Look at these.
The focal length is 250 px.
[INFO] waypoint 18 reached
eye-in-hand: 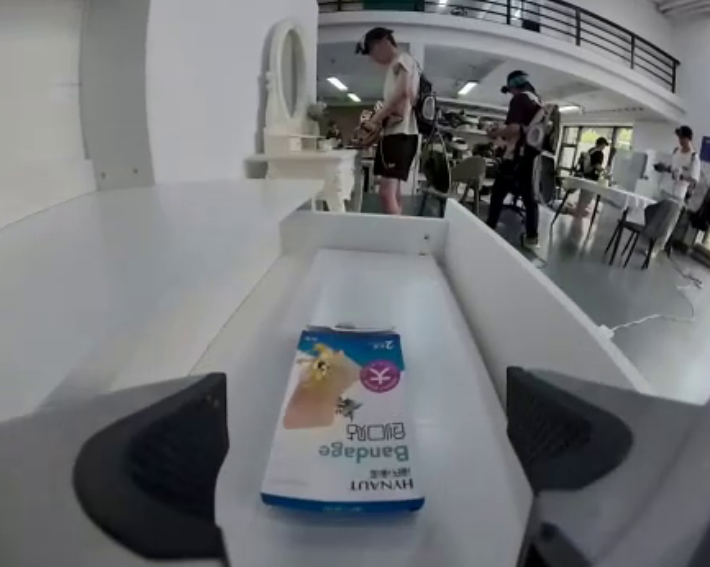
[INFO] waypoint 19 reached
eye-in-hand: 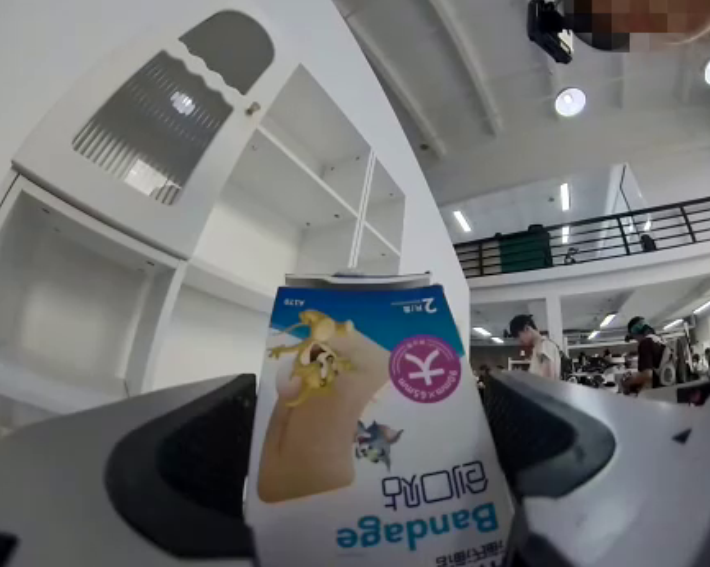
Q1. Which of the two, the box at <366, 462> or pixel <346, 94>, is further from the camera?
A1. pixel <346, 94>

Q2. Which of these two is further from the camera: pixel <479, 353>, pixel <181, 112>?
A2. pixel <479, 353>

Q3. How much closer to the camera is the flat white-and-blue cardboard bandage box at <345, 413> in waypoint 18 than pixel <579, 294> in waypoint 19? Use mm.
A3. 2848 millimeters

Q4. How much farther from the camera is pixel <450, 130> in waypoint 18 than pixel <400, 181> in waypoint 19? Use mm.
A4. 1748 millimeters

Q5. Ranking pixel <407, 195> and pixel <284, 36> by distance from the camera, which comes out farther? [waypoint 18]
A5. pixel <407, 195>

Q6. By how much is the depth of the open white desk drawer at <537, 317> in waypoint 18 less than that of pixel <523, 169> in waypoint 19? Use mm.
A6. 3941 millimeters

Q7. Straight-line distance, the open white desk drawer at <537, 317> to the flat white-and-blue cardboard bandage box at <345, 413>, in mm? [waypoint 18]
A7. 148 millimeters

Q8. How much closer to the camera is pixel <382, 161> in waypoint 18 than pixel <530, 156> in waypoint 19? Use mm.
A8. 2531 millimeters

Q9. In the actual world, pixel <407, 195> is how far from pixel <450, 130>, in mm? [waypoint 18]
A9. 1269 millimeters

